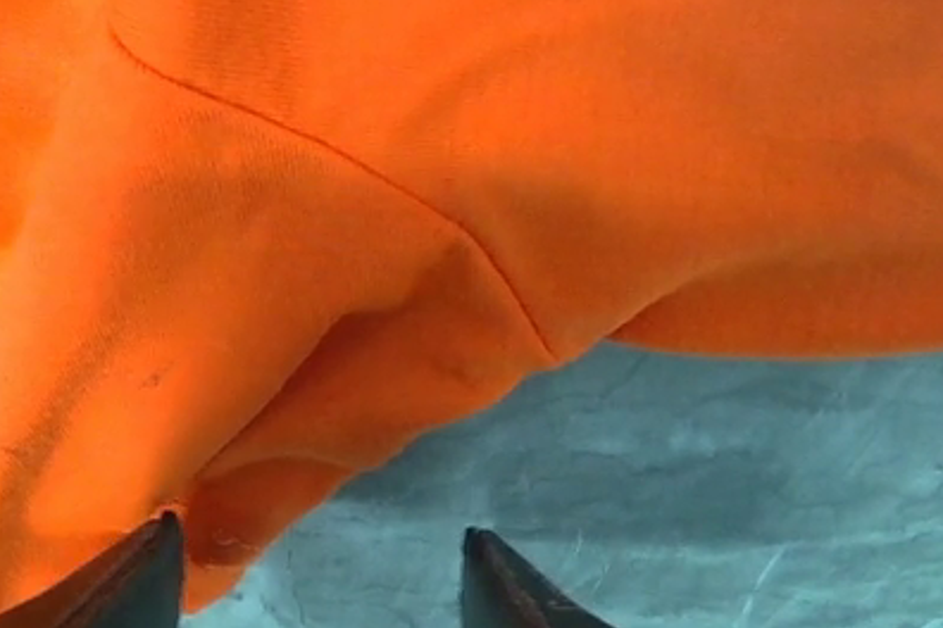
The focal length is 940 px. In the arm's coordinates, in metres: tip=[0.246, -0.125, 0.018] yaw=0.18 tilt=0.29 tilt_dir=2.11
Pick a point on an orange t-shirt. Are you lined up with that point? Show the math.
Orange t-shirt: at (55, 201)
Spot straight below the gripper: (329, 500)
Gap right in the picture ≈ -0.034 m
Gap up in the picture ≈ 0.055 m
Picture right, in the arm's axes = (cos(yaw), sin(yaw)) = (cos(0.18), sin(0.18)) = (0.984, 0.179)
Picture up, in the arm's axes = (-sin(yaw), cos(yaw)) = (-0.179, 0.984)
Move = gap right × picture right + gap up × picture up = -0.034 × (0.984, 0.179) + 0.055 × (-0.179, 0.984) = (-0.043, 0.048) m
New position = tip + move = (0.246, -0.125) + (-0.043, 0.048) = (0.203, -0.077) m
Length of the move = √((-0.043)² + 0.048²) = 0.064 m
Lined up (within 0.02 m)? 0.064 ≥ 0.02, so no
